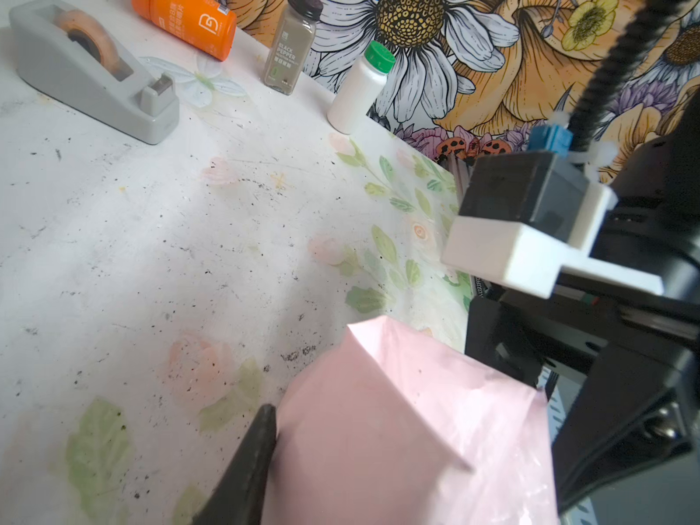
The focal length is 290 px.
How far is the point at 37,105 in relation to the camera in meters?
0.21

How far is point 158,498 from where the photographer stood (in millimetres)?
153

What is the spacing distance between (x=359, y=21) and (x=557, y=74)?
33.3 cm

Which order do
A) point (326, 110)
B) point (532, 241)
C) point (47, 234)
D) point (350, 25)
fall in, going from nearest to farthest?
point (532, 241)
point (47, 234)
point (326, 110)
point (350, 25)

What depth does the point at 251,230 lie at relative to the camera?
268mm

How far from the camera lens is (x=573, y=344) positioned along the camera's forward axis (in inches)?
6.33

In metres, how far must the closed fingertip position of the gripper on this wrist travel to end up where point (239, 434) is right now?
0.13

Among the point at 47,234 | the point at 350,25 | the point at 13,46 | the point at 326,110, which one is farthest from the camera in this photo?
the point at 350,25

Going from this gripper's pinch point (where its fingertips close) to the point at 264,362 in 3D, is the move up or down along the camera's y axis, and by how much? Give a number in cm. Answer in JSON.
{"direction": "down", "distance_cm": 2.3}

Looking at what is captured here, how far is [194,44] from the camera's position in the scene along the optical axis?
341 mm

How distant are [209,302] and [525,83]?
1.952 ft

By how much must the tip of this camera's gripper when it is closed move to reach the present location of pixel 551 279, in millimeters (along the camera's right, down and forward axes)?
(84, -42, 21)

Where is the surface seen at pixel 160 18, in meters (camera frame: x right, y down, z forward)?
(-0.222, -0.268, 0.313)

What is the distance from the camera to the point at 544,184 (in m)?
0.10

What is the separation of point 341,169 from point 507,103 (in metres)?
0.36

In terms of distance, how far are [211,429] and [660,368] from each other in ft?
0.72

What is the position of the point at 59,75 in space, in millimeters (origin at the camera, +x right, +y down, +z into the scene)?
(-234, -141, 207)

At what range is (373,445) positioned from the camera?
0.216 ft

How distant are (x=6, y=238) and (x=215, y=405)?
0.547ft

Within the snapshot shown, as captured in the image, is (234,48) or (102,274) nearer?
(102,274)

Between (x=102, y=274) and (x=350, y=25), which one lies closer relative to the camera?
(x=102, y=274)

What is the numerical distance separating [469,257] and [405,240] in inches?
10.86

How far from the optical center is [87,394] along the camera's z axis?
0.506 ft

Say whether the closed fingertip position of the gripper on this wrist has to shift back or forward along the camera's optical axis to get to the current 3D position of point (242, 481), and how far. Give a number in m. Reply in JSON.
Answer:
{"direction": "back", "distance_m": 0.031}

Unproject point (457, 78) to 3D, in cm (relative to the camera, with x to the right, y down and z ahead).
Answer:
(18.4, -30.0, 53.0)

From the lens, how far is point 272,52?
36.8 centimetres

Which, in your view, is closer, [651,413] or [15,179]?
[651,413]
